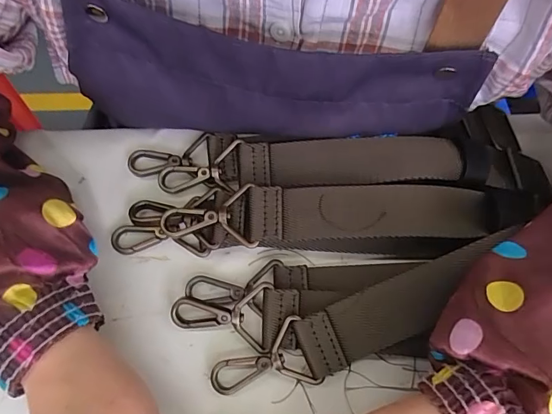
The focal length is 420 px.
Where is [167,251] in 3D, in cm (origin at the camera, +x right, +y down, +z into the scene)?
(-7.2, 3.0, 28.1)

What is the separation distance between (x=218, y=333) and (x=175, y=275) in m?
0.05

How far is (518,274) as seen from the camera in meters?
0.22

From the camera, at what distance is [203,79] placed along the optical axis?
25.3 centimetres

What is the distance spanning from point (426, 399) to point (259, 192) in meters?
0.15

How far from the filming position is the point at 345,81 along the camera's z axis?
235mm

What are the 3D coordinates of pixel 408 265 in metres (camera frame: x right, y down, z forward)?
(0.082, 0.036, 0.260)

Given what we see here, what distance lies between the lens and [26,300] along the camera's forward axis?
0.21 metres

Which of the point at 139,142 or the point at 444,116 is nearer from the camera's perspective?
the point at 444,116

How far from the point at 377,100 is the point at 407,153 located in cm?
5.0

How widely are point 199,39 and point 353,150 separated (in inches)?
4.88

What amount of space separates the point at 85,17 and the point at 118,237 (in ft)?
0.44

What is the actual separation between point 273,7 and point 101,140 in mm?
157

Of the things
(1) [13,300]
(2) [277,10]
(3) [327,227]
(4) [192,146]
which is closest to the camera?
(1) [13,300]

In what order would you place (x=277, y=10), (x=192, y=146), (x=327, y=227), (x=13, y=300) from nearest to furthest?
1. (x=13, y=300)
2. (x=277, y=10)
3. (x=327, y=227)
4. (x=192, y=146)

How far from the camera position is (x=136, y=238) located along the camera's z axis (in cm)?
28.4

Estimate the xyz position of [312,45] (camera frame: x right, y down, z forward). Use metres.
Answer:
(0.022, -0.098, 0.256)

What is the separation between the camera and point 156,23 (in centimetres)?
22.1

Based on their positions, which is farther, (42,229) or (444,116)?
(444,116)

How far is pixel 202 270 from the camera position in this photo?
0.28m

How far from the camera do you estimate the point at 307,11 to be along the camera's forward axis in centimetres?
23.6

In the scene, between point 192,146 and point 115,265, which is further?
point 192,146

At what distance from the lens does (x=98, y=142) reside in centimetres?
30.6
